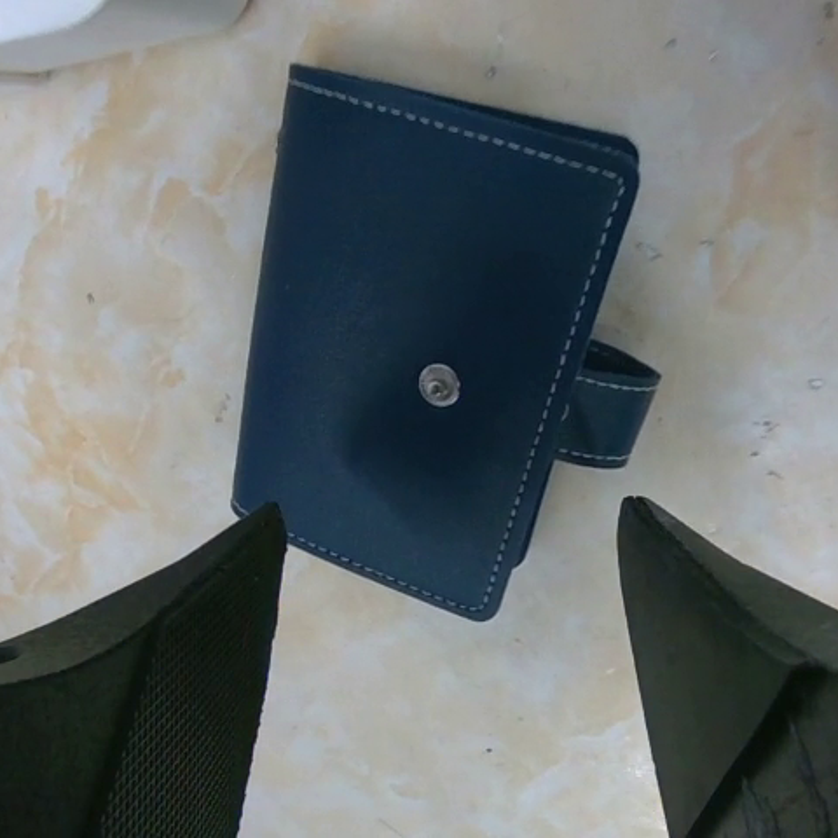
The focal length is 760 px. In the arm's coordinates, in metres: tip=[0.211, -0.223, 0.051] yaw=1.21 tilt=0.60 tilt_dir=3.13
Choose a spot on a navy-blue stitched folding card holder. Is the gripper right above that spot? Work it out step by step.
Navy-blue stitched folding card holder: pixel (435, 383)
Going straight down, the gripper lands at: (468, 494)
Gap right in the picture ≈ -0.007 m
Gap up in the picture ≈ 0.024 m
Picture right, in the arm's axes = (cos(yaw), sin(yaw)) = (cos(1.21), sin(1.21)) = (0.353, 0.936)
Picture up, in the arm's axes = (-sin(yaw), cos(yaw)) = (-0.936, 0.353)
Move = gap right × picture right + gap up × picture up = -0.007 × (0.353, 0.936) + 0.024 × (-0.936, 0.353) = (-0.025, 0.002) m
Goal = tip + move = (0.211, -0.223) + (-0.025, 0.002) = (0.186, -0.221) m
Distance to move = √((-0.025)² + 0.002²) = 0.025 m
Lined up (within 0.02 m)? 0.025 ≥ 0.02, so no
